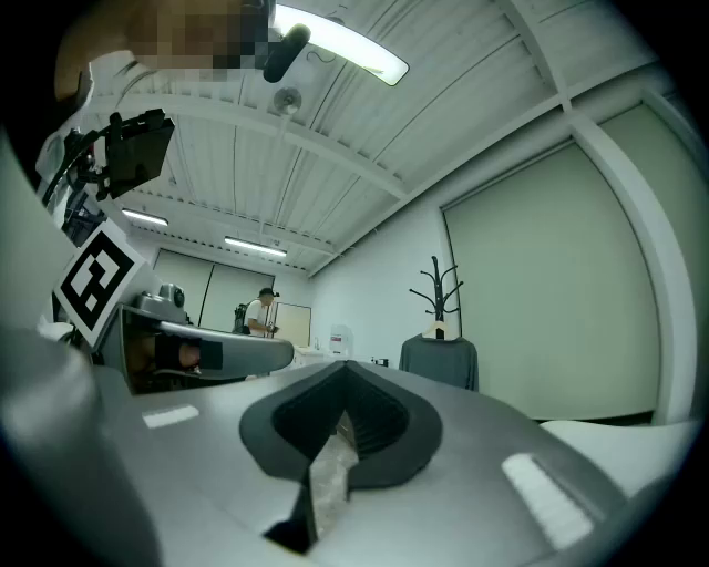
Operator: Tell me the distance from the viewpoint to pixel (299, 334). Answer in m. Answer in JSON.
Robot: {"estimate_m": 4.16}
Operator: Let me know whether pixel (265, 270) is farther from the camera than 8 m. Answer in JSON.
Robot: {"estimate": false}
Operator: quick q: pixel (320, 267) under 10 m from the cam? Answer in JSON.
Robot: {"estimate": true}
